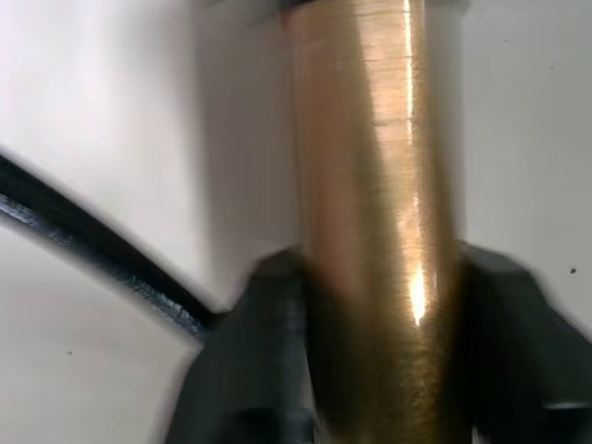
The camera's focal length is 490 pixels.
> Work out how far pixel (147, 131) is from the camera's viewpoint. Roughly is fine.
approx. 4 in
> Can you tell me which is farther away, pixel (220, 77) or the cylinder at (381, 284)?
pixel (220, 77)
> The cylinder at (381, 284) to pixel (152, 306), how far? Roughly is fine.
approx. 2 in
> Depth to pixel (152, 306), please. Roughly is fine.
approx. 4 in
